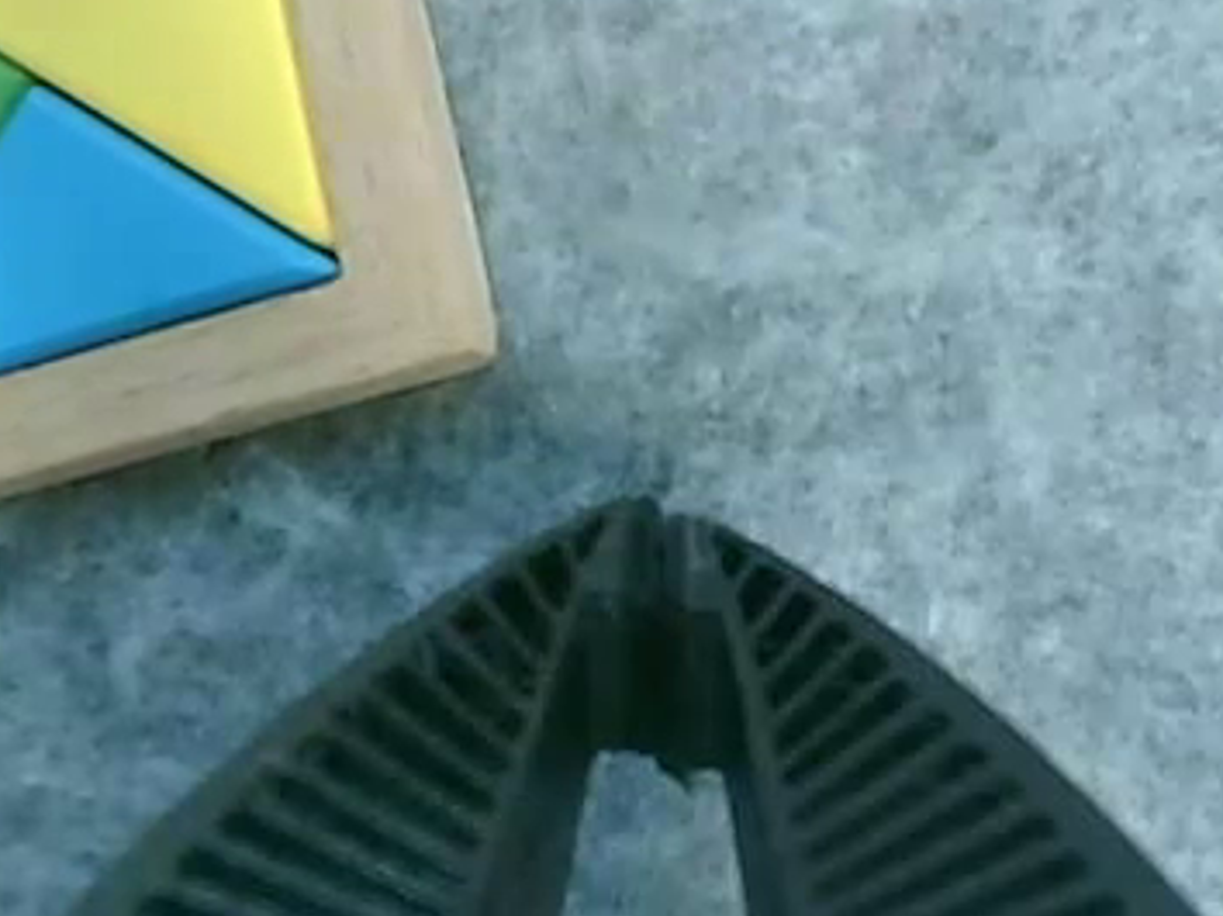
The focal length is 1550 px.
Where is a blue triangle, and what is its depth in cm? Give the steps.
Pixel: (81, 243)
Endpoints: (18, 100), (89, 346)
Span in pixels = sqrt((89 - 18)^2 + (346 - 100)^2) = 256 px
Actual span ≈ 2.3 cm
Depth = focal length * actual span / span in pixels = 1550 * 2.3 / 256 = 13.9 cm
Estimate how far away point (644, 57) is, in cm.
14.1
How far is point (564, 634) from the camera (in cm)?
10.5
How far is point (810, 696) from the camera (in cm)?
9.9
